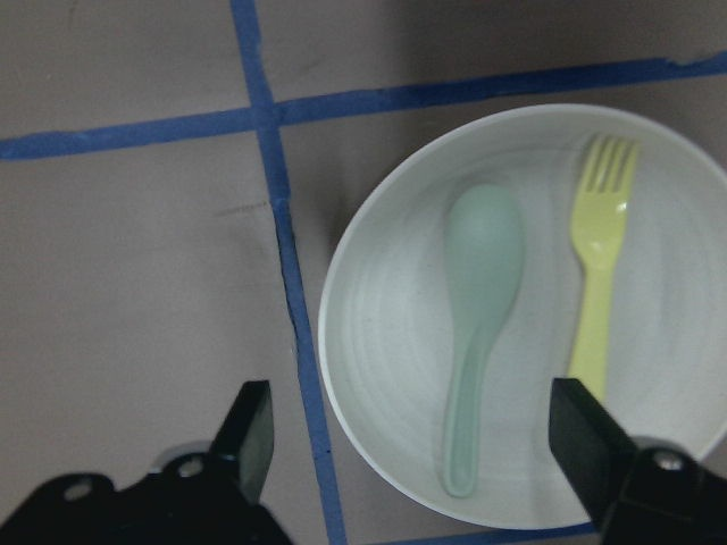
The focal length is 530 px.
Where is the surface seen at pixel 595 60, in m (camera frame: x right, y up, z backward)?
(0.094, 0.088, -0.223)

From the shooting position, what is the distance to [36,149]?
227 mm

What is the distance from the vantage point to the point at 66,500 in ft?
0.306

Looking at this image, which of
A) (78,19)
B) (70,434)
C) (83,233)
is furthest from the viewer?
(70,434)

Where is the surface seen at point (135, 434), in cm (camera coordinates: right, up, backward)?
(-12.1, -8.4, -27.0)

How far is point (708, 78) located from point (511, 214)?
10.0 centimetres

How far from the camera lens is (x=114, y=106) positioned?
0.734ft

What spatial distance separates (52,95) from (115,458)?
0.584ft

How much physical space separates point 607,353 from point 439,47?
167 millimetres

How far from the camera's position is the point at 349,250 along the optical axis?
0.223m

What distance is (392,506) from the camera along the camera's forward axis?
0.290m

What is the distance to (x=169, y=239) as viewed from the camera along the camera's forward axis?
0.794 feet

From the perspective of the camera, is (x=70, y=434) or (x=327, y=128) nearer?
(x=327, y=128)

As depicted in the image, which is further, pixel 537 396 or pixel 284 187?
pixel 537 396

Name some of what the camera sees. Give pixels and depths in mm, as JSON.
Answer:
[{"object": "plate", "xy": [386, 341], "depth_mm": 255}, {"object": "fork", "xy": [596, 283], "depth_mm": 238}]

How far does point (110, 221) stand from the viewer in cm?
23.8

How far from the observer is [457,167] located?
23.3 cm

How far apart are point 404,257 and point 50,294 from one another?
6.53 inches
